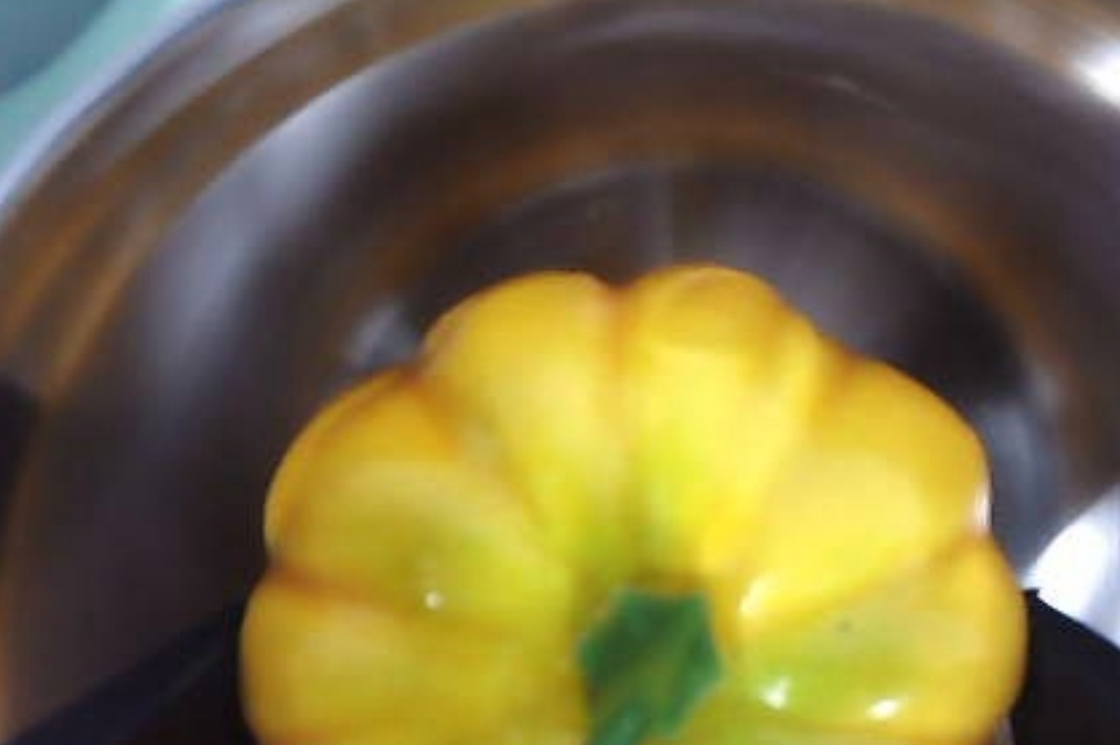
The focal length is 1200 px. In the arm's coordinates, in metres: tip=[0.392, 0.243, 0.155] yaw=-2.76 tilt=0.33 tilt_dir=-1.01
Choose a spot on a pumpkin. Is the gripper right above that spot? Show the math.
Pumpkin: at (558, 464)
Where the gripper would land: (639, 640)
Gap right in the picture ~ -0.006 m
Gap up in the picture ~ 0.021 m
Picture right, in the arm's axes = (cos(yaw), sin(yaw)) = (cos(-2.76), sin(-2.76)) = (-0.928, -0.372)
Picture up, in the arm's axes = (-sin(yaw), cos(yaw)) = (0.372, -0.928)
Move = gap right * picture right + gap up * picture up = -0.006 * (-0.928, -0.372) + 0.021 * (0.372, -0.928) = (0.013, -0.017) m
Goal = tip + move = (0.392, 0.243) + (0.013, -0.017) = (0.405, 0.226) m
Length of the move = sqrt(0.013**2 + (-0.017)**2) = 0.021 m
Lined up (within 0.02 m)? 0.021 >= 0.02, so no
